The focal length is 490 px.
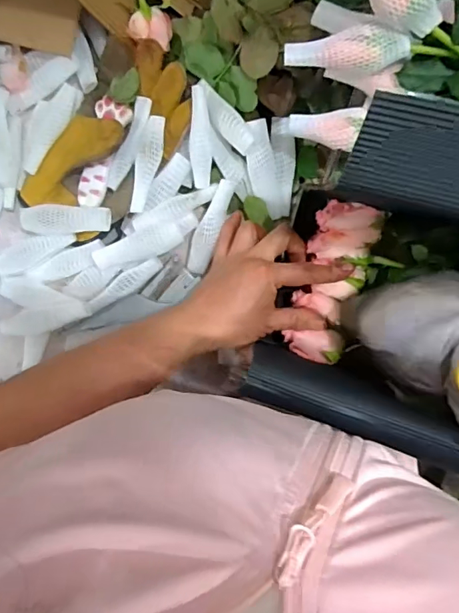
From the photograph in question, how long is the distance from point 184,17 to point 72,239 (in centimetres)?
23.5

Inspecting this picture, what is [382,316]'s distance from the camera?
1.174 feet

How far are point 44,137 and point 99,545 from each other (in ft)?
1.315

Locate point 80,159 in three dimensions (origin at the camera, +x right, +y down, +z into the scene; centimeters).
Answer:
(-13.8, -13.5, 43.9)

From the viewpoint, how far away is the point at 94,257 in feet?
1.500

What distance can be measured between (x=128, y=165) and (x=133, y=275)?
0.104m

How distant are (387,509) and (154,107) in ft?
1.267

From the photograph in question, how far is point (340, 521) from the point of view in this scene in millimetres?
205

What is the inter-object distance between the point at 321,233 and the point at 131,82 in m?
0.227

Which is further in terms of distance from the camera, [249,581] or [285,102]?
[285,102]

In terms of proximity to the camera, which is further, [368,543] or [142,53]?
[142,53]

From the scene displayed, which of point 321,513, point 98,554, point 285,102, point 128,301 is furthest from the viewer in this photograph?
point 128,301

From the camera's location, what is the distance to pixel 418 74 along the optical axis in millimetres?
375

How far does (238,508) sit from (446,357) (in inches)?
7.48

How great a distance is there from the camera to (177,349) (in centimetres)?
38.2

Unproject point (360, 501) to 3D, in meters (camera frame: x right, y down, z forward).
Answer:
(0.055, 0.083, 0.215)

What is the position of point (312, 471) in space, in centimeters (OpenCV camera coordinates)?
(3.6, 7.2, 21.9)

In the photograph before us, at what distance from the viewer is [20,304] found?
0.476 m

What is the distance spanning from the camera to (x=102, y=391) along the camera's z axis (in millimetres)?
346

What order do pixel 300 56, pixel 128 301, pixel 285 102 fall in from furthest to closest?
pixel 128 301
pixel 285 102
pixel 300 56

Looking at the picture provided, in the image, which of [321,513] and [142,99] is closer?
[321,513]

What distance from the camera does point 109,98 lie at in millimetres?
457

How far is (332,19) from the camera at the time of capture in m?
0.403
